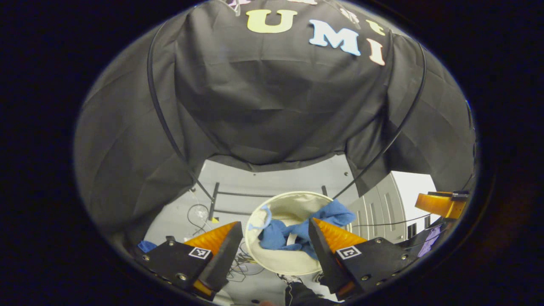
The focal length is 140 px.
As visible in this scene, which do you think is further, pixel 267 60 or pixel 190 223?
pixel 190 223

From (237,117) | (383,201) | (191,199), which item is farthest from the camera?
(191,199)

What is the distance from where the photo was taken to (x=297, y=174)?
1057mm

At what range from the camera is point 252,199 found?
0.898m

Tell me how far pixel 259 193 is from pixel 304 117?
646mm

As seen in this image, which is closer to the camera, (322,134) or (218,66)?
(218,66)

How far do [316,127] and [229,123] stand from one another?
0.520 meters

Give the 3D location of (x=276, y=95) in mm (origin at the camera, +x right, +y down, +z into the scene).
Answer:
(24, -340, 629)

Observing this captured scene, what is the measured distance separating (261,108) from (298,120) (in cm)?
21.6

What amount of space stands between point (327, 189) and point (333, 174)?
0.534ft

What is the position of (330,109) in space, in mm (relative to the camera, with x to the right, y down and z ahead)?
(315, -279, 651)

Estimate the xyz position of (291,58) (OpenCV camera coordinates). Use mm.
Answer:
(93, -515, 483)

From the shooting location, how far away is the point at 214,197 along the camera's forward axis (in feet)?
2.847

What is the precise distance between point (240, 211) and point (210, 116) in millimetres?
736

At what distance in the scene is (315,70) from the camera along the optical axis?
1.667 ft

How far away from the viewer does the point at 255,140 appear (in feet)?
2.819

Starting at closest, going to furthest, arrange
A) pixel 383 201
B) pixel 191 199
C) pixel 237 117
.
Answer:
pixel 383 201, pixel 237 117, pixel 191 199

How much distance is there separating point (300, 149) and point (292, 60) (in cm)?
61.7

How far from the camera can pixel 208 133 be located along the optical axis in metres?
0.875

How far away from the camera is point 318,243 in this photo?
0.096 meters

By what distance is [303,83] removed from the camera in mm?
564

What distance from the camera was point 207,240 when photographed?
9.0 centimetres

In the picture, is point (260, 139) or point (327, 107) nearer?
point (327, 107)
